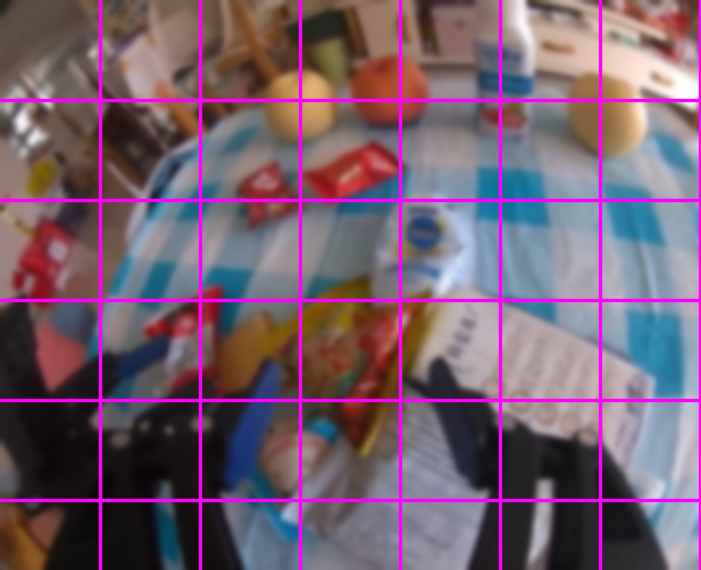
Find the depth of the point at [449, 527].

0.096m.

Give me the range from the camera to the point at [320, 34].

1.058m.

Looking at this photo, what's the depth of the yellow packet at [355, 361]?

0.131m.

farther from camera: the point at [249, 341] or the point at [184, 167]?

The point at [184, 167].

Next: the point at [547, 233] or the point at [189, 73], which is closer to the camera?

The point at [547, 233].

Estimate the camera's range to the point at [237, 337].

0.202m.

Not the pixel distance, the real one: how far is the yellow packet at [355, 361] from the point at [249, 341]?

0.098m.

